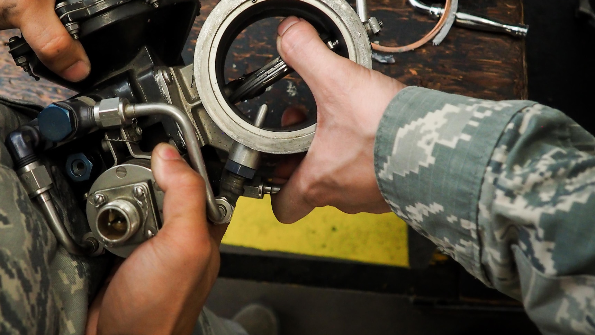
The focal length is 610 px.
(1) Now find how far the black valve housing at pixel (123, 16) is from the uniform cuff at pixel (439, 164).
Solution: 26.5 centimetres
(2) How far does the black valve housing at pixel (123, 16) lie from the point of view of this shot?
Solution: 48.6 centimetres
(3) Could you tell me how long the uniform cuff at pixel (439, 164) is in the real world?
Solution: 11.7 centimetres
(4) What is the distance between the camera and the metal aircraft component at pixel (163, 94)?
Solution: 51.2 centimetres
